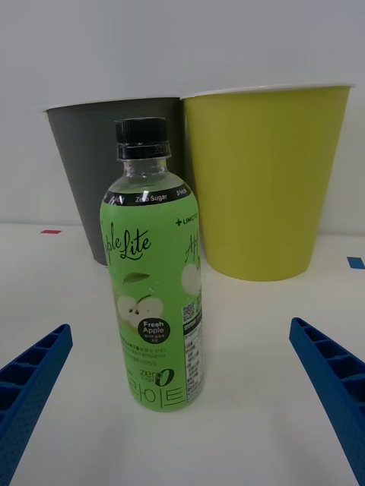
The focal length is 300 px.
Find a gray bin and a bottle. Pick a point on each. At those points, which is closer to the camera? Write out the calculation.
Gray bin: pixel (87, 144), depth ~ 36.8 cm
Bottle: pixel (150, 228), depth ~ 16.5 cm
Comparison: 16.5 < 36.8
Answer: bottle
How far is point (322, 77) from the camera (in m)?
0.436
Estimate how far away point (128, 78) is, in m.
0.510
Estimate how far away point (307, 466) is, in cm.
18.6
